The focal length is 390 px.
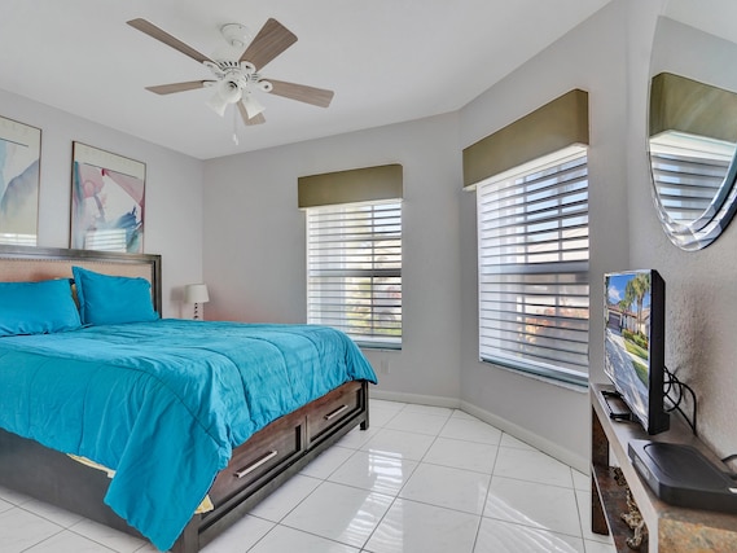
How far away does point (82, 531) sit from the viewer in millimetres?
1743

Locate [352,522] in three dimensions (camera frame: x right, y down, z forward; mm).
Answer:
(-73, 1158, 1813)

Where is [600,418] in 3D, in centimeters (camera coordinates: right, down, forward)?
(90, 55, 149)

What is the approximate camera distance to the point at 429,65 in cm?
266

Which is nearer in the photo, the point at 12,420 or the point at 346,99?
the point at 12,420

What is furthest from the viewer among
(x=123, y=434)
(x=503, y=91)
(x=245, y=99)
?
(x=503, y=91)

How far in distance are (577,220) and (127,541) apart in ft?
9.34

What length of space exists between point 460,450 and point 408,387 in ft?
3.41

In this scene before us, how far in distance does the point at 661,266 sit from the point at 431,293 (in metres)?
1.99

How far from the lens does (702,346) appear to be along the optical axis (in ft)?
3.95

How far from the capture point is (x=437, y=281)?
3421 mm

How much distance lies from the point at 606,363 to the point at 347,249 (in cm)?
258

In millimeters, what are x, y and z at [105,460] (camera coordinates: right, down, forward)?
(-1050, 735, 1544)

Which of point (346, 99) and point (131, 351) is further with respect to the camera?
point (346, 99)

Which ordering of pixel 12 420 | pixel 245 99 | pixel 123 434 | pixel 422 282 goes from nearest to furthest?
1. pixel 123 434
2. pixel 12 420
3. pixel 245 99
4. pixel 422 282

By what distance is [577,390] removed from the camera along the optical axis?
2.31m

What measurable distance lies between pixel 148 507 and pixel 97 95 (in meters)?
3.09

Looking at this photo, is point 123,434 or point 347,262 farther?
point 347,262

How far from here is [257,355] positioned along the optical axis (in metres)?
1.98

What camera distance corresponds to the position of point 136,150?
392 centimetres

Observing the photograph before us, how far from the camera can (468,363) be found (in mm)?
3269

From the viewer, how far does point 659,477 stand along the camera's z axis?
868mm

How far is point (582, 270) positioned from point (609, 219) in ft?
1.13
